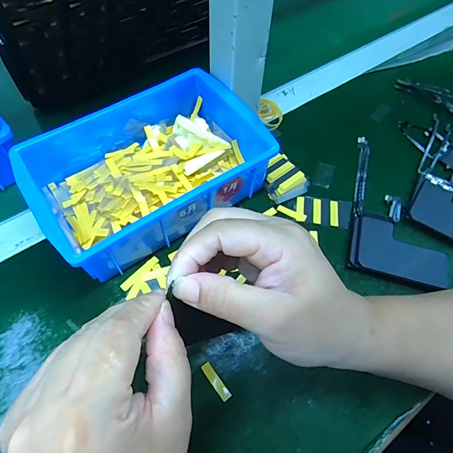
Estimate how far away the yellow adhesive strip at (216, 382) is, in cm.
25.3
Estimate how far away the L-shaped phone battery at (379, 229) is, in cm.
33.5
